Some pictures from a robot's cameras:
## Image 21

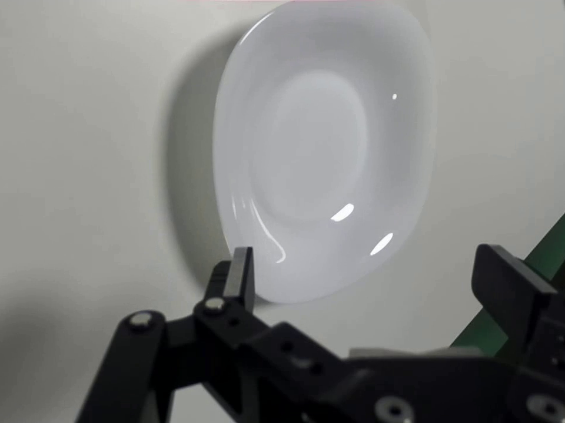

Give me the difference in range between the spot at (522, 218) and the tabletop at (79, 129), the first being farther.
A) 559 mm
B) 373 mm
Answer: B) 373 mm
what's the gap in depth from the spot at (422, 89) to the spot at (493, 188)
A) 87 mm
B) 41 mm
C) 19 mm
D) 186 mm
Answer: D) 186 mm
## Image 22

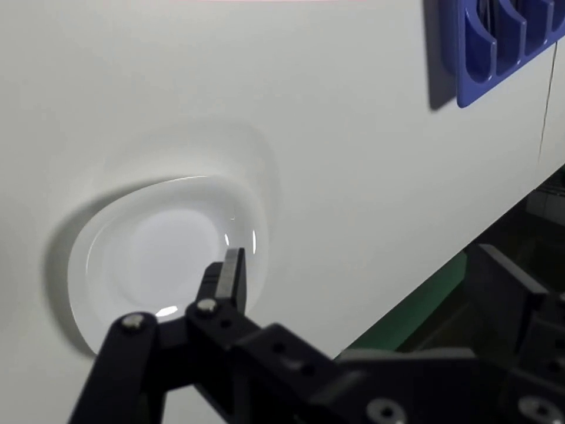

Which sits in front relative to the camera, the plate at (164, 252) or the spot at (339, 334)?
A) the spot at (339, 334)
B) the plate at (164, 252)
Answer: B) the plate at (164, 252)
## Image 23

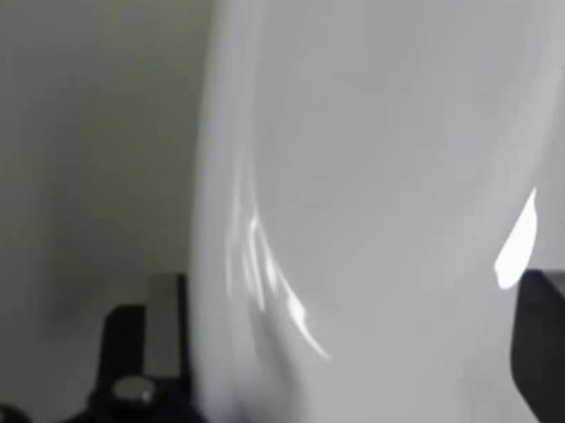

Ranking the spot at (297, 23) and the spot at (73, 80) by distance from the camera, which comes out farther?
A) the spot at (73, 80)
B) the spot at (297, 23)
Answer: B) the spot at (297, 23)
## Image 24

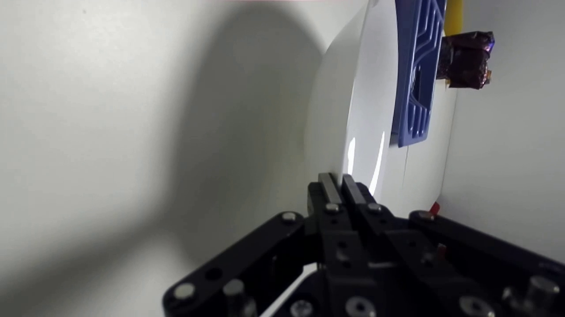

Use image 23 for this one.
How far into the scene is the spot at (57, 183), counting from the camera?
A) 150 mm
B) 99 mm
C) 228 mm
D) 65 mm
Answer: A) 150 mm
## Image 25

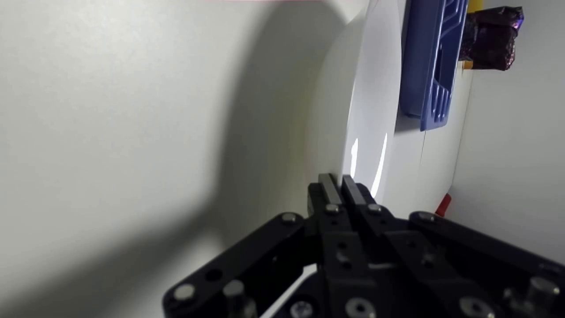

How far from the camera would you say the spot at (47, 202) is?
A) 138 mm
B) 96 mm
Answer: B) 96 mm
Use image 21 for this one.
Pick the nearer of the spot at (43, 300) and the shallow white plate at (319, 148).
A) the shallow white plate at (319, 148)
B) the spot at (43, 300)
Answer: B) the spot at (43, 300)
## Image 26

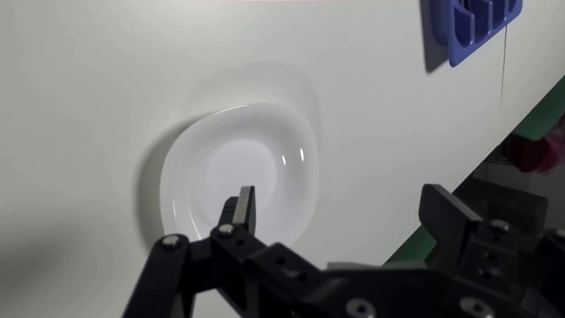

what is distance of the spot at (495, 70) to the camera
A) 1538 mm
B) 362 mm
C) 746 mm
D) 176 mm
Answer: C) 746 mm
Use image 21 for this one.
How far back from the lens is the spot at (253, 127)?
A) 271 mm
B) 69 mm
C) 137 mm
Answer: A) 271 mm
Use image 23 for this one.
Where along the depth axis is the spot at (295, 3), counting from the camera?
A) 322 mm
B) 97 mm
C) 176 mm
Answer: C) 176 mm
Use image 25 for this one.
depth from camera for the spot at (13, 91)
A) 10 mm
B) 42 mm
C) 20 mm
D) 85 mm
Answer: D) 85 mm
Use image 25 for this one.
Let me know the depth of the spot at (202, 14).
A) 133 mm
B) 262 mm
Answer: A) 133 mm
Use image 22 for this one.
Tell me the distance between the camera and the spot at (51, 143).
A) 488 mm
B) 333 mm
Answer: B) 333 mm
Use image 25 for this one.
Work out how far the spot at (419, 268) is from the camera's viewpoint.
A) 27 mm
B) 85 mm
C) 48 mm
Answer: B) 85 mm
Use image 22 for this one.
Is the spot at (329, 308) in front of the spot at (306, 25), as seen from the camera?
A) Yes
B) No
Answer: B) No
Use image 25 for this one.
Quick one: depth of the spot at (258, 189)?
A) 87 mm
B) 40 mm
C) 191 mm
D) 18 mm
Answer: C) 191 mm
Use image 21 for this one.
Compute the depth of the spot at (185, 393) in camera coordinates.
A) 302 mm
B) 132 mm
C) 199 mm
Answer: A) 302 mm
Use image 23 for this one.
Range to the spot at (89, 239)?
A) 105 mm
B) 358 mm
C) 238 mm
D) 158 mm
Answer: D) 158 mm
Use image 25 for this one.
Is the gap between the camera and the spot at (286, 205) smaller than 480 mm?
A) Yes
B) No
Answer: A) Yes
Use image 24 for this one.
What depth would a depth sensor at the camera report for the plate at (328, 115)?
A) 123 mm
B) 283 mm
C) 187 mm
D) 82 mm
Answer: C) 187 mm
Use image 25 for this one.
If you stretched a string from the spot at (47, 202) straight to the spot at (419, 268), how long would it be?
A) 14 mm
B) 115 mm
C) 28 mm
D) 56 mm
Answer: B) 115 mm
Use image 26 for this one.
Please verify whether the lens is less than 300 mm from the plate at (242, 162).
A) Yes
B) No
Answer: B) No
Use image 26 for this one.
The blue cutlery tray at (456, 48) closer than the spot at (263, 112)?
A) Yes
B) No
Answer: B) No
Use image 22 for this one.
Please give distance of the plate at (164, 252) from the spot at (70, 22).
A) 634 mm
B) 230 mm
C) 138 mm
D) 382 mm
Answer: B) 230 mm
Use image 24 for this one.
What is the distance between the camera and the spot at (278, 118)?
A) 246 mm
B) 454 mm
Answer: A) 246 mm
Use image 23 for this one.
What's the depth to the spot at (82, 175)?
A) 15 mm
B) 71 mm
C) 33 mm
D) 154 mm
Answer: D) 154 mm
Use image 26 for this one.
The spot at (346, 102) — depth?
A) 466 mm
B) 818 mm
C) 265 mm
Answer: A) 466 mm
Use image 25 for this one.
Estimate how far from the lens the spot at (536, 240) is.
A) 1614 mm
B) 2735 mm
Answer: A) 1614 mm
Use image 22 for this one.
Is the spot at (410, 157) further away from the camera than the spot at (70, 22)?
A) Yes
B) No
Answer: A) Yes
